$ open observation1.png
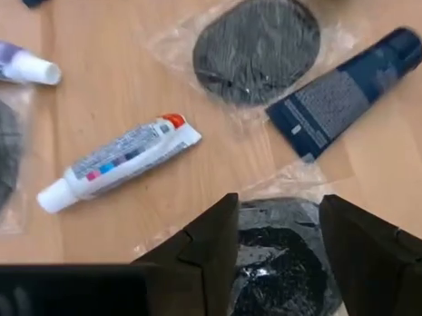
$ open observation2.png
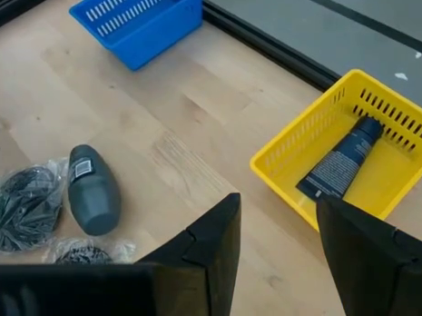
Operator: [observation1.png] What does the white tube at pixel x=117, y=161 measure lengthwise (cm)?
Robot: Approximately 9.8 centimetres
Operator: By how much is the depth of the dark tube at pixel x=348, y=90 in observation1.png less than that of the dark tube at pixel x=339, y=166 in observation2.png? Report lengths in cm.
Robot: 10.5 centimetres
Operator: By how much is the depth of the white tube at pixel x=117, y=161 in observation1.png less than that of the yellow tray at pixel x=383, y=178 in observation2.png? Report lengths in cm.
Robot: 12.3 centimetres
